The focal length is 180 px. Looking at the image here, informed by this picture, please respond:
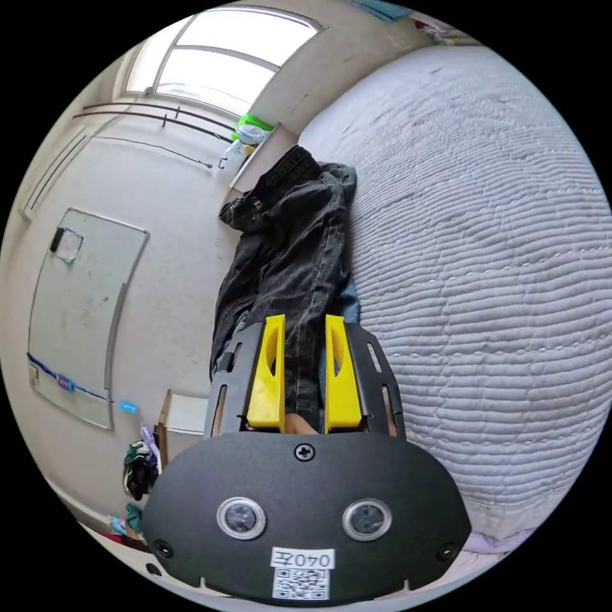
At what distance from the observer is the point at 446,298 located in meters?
0.144

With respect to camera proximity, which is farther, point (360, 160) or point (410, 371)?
point (360, 160)

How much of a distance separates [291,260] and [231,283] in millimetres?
195

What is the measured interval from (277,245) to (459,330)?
398 millimetres

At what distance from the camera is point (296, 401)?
0.714 ft

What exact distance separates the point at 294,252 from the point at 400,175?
0.244 m

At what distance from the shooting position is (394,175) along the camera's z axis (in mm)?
245

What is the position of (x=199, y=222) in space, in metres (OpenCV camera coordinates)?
(-0.878, -0.724, 1.187)

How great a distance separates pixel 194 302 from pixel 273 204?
1061mm

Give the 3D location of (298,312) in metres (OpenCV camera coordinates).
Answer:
(-0.015, 0.000, 0.273)

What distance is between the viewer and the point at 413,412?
0.441ft

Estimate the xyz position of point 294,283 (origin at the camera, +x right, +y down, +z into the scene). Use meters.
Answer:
(-0.023, -0.049, 0.297)

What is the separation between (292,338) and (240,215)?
43.5 cm

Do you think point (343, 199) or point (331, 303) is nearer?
point (331, 303)

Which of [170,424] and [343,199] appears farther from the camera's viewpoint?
[170,424]

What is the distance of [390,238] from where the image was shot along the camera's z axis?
8.82 inches

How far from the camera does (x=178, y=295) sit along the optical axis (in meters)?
1.085

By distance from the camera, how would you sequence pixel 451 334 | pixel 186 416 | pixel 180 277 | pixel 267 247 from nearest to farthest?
pixel 451 334, pixel 267 247, pixel 186 416, pixel 180 277

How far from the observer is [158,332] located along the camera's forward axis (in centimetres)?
98.4

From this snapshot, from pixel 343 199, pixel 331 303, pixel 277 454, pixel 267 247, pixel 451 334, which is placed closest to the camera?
pixel 277 454

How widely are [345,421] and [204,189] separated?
184.3 cm

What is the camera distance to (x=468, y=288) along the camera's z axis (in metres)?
0.127

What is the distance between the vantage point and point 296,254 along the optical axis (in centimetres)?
33.6
